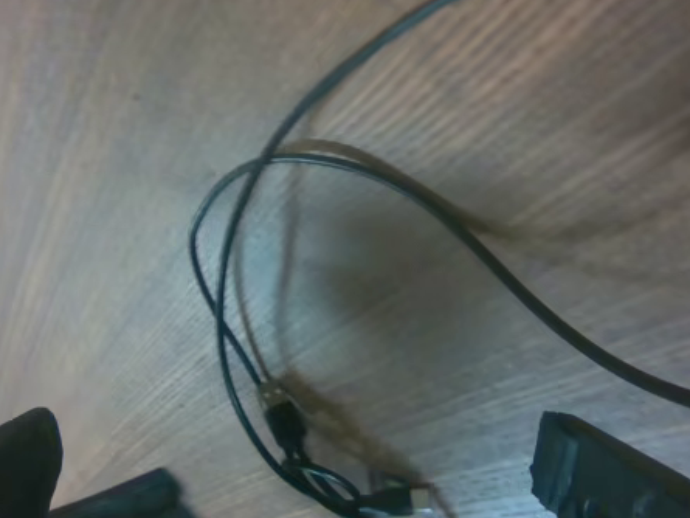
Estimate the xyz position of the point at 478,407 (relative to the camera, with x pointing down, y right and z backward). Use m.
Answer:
(0.049, 0.044, -0.173)

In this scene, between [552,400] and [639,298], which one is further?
[552,400]

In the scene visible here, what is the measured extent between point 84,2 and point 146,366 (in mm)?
199

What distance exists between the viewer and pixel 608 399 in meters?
0.148

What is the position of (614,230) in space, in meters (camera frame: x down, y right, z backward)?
(-0.007, 0.069, -0.135)

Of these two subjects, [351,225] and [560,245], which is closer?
[560,245]

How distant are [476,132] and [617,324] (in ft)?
0.213

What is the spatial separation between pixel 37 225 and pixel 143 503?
218 mm

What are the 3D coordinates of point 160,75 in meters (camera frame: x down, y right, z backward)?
(-0.081, -0.082, -0.214)

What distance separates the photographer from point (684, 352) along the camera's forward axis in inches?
5.29

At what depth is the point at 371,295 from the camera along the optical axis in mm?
184

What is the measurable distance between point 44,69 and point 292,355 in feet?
0.705

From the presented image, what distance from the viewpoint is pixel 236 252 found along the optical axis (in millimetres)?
219

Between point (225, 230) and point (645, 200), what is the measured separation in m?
0.155

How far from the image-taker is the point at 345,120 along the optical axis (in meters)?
0.170

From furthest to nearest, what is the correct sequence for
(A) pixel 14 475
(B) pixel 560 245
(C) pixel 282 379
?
(C) pixel 282 379
(B) pixel 560 245
(A) pixel 14 475

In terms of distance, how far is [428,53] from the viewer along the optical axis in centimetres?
14.8

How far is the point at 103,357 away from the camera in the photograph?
32.2cm

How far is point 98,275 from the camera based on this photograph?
0.970 feet

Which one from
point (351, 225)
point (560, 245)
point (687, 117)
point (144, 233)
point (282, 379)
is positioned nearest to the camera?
point (687, 117)

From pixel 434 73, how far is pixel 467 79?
0.010 m

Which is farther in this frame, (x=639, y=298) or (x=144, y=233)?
(x=144, y=233)

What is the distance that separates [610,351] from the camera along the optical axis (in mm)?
144
